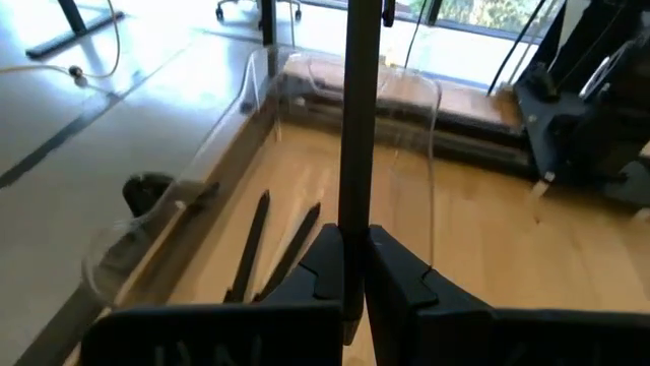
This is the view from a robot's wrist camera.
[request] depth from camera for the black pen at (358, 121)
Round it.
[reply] Around 10 centimetres.
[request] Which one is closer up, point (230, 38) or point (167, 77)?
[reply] Point (167, 77).
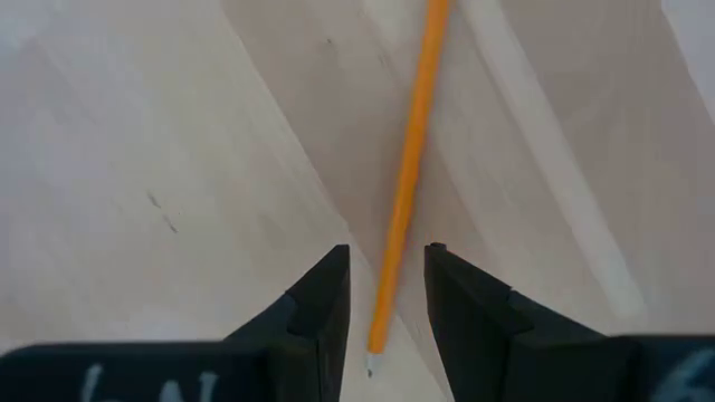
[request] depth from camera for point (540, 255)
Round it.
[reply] Around 15 centimetres.
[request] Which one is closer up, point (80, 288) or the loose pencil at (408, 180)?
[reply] The loose pencil at (408, 180).
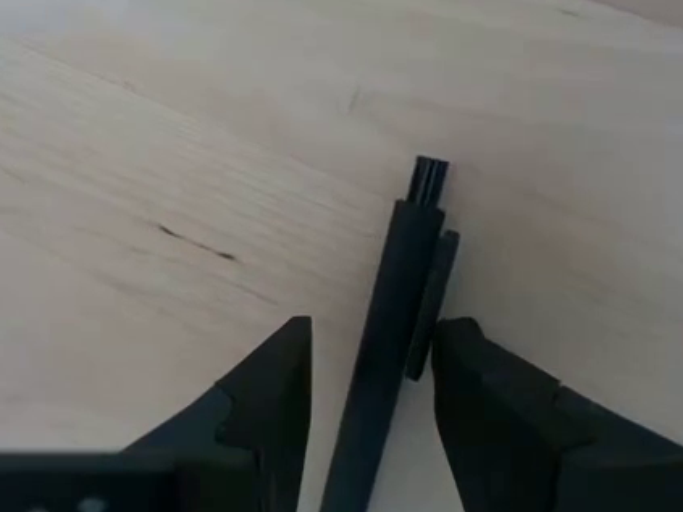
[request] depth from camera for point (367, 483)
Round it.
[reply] Around 11 centimetres.
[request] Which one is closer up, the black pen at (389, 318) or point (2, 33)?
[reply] The black pen at (389, 318).
